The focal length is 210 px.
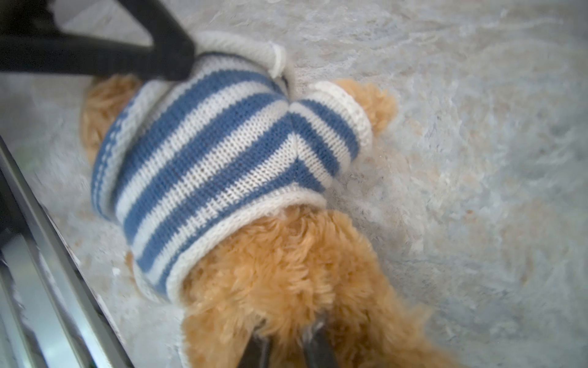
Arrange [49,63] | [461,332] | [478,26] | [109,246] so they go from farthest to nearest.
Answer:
[478,26] > [109,246] > [461,332] > [49,63]

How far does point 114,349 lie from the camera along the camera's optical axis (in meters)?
0.173

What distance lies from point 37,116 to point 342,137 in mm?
432

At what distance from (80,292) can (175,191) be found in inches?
7.98

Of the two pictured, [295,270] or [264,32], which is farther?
[264,32]

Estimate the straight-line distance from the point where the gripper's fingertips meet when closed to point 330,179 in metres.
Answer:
0.064

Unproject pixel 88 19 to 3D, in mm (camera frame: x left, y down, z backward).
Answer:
(350, -303, -375)

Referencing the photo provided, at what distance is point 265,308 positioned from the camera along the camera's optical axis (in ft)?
0.244

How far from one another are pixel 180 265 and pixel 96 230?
0.202m

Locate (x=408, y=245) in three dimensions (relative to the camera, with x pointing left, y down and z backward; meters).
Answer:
(-0.106, 0.037, -0.174)

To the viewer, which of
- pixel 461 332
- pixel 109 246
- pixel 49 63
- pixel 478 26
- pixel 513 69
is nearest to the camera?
pixel 49 63

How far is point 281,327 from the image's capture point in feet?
0.234

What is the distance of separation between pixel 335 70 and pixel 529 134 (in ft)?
0.662

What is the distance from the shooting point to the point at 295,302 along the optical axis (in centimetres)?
7.4

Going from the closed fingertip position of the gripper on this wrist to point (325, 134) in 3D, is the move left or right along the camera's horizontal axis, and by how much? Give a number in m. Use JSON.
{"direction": "right", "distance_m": 0.021}

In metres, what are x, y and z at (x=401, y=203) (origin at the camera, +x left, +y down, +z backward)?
(-0.107, 0.005, -0.187)

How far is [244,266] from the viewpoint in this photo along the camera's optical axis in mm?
81

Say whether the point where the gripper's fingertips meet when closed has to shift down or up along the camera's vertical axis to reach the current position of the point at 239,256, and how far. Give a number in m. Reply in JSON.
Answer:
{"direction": "up", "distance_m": 0.029}

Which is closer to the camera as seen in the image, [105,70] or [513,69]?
[105,70]

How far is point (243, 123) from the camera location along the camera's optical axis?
84mm

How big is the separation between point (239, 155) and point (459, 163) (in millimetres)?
216

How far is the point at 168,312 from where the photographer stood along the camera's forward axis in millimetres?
177

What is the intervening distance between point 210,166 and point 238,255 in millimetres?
34

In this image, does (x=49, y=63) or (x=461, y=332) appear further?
(x=461, y=332)

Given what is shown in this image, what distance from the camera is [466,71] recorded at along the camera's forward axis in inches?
9.19

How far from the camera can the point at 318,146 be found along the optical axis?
0.094 m

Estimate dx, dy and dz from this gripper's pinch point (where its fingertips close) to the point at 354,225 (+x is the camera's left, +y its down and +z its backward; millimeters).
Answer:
(-65, -27, -90)
